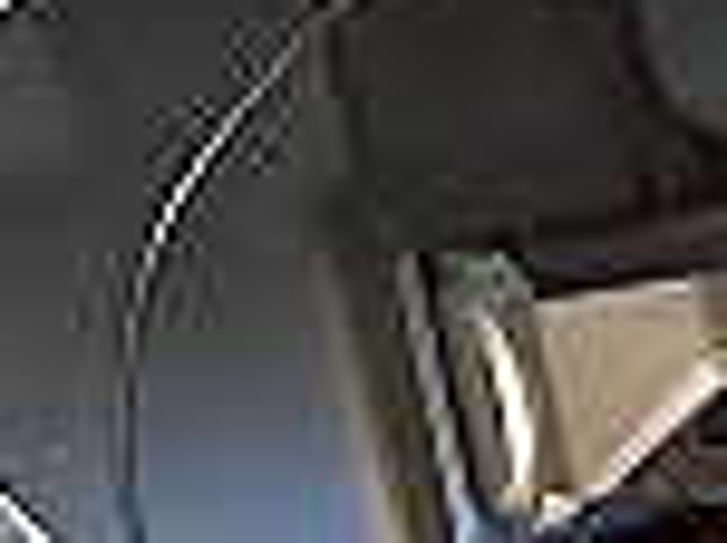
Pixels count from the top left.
the point at (159, 33) camera range	0.436 m
range to the point at (382, 63)	0.503 m
viewer distance to the point at (101, 295)	0.397 m
measured depth of the point at (72, 402)	0.383 m
the point at (218, 256) distance from viewpoint	0.416 m
the point at (557, 489)-the point at (159, 121) closer to camera	The point at (557, 489)
